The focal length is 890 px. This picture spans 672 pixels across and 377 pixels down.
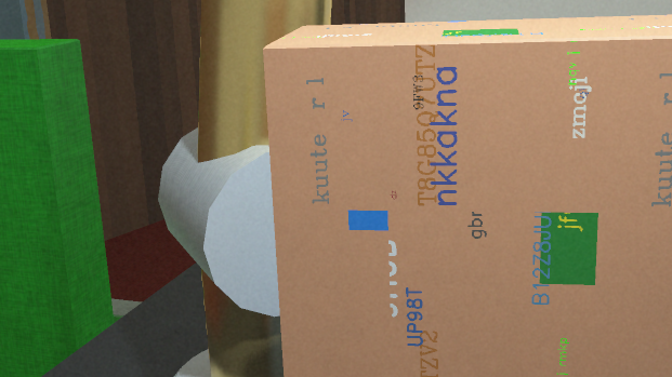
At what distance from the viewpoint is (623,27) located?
0.861 ft

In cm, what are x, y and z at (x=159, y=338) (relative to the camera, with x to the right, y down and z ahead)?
(-15.0, 12.7, 74.6)

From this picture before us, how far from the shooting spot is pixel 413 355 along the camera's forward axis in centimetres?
27.8

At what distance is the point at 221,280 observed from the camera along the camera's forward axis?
51.1 cm

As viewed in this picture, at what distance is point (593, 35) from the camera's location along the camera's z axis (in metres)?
0.248

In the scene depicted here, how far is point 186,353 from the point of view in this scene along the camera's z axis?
0.717m

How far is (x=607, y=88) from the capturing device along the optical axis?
0.807 feet

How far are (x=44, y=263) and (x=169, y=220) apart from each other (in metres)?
1.420

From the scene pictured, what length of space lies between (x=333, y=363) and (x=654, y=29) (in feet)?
0.458

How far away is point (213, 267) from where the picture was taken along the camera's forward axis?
0.507m

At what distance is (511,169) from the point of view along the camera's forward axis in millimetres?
257

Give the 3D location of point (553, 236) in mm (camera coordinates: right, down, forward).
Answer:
(64, 14, 260)

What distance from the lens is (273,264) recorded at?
1.712ft

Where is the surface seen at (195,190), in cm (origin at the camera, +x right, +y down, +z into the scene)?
(-8.4, 0.1, 52.7)
